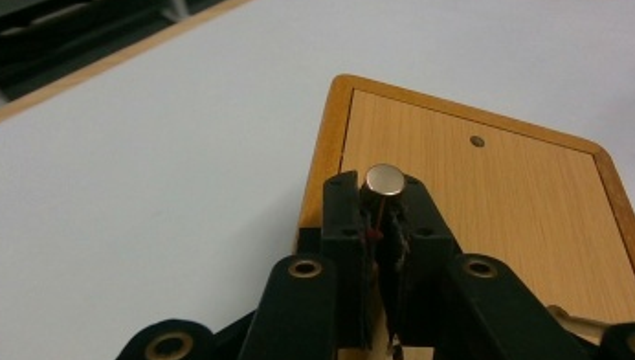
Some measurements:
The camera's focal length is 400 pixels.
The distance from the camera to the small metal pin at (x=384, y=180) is 8.6cm.
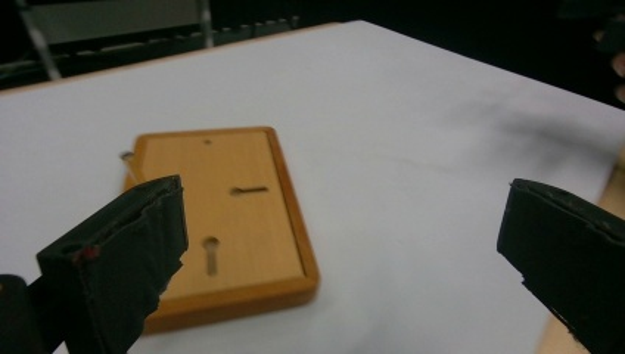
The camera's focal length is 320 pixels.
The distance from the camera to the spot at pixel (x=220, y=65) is 45.1cm.
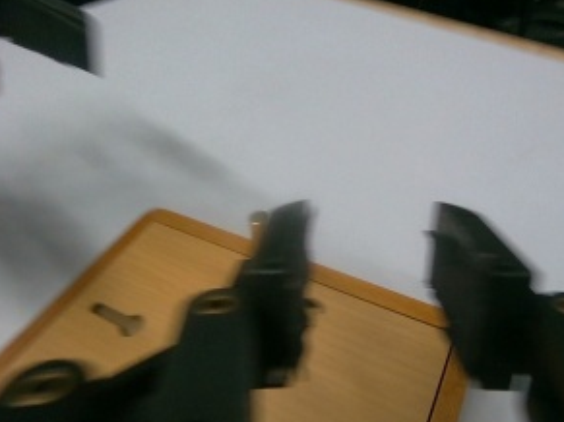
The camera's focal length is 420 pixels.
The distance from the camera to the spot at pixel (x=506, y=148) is 25.7cm.
